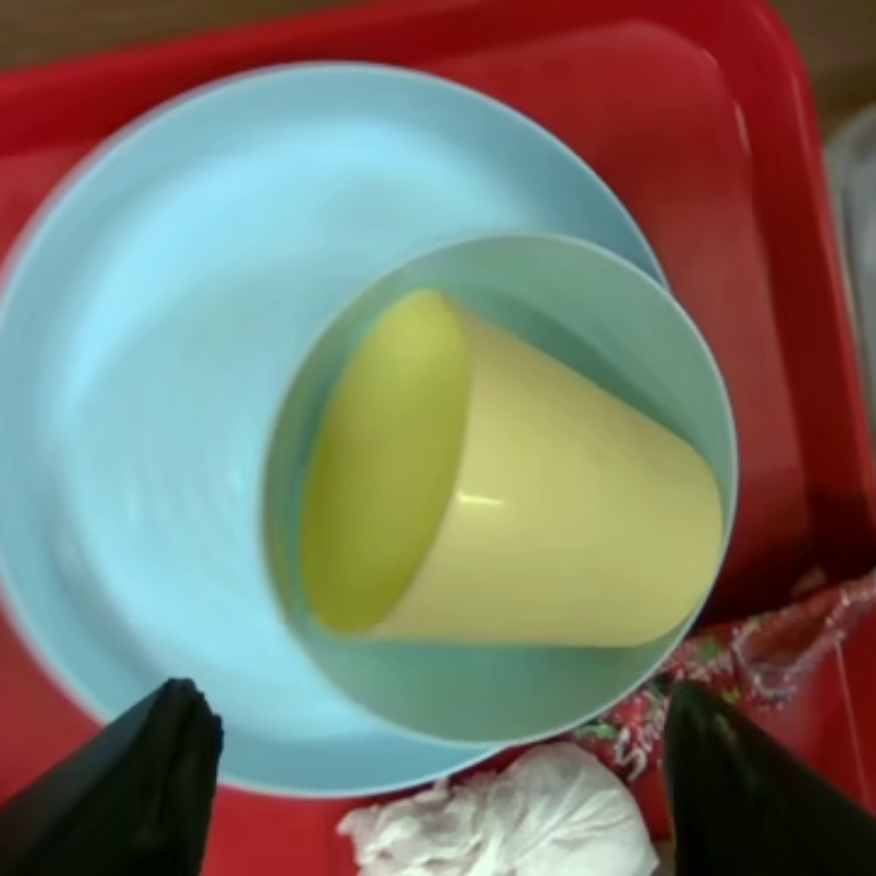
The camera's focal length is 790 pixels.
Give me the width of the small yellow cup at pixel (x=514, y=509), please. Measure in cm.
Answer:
6.4 cm
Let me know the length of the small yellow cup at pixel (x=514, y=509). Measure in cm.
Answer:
9.5 cm
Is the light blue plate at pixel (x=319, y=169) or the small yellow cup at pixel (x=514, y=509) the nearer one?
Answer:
the small yellow cup
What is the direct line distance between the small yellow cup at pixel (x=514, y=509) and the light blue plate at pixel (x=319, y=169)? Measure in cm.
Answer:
10.7 cm
